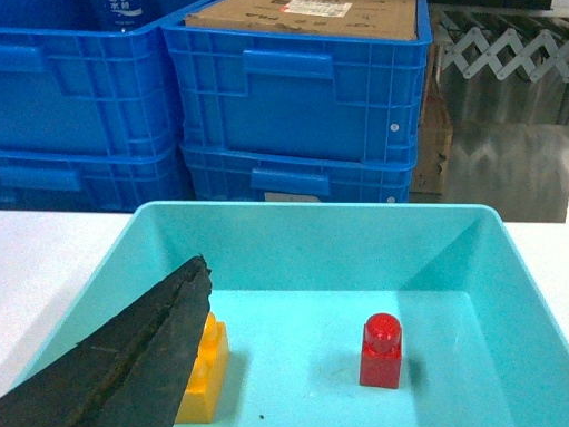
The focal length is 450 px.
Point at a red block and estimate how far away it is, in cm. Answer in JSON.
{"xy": [380, 351], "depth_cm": 33.7}
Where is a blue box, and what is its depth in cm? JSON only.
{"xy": [314, 232], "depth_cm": 40.9}
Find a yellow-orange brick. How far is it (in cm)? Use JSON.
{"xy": [204, 377], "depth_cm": 30.9}
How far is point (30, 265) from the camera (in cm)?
46.6
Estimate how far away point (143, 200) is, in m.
0.591
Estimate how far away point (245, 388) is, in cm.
34.8
